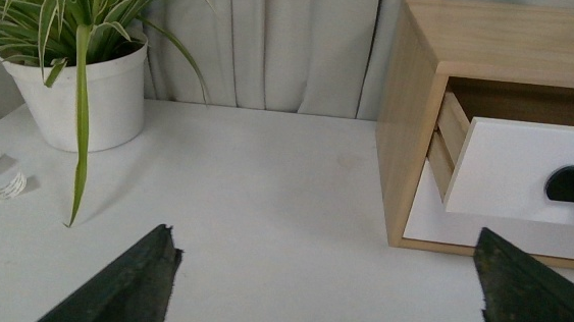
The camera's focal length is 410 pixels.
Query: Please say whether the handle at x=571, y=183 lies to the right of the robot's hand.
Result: Yes
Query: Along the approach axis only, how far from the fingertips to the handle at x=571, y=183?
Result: 153 millimeters
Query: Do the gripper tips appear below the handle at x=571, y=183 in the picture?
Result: Yes
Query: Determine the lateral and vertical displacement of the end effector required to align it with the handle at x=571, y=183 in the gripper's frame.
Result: Right 188 millimeters, down 82 millimeters
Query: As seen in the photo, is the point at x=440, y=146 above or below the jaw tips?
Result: Above
